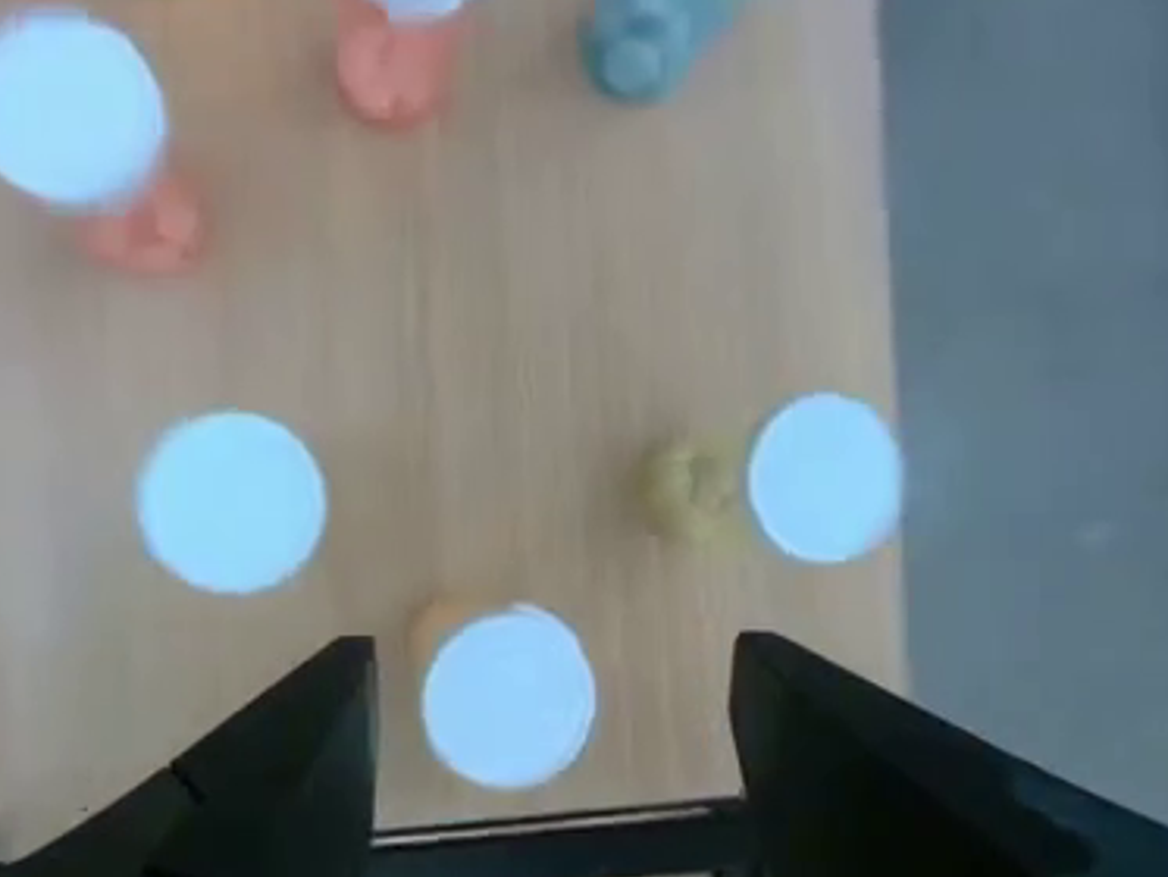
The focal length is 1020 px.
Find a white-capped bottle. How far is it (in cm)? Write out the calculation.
Location: (511, 703)
Endpoints: (505, 606), (505, 790)
Span in pixels = 790 − 606 = 184 px
Physical span ≈ 2.8 cm
Distance = focal length × physical span ÷ span in pixels = 1020 × 2.8 ÷ 184 = 15.5 cm
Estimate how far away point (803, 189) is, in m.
0.23
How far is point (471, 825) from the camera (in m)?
0.22
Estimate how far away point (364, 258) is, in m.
0.21
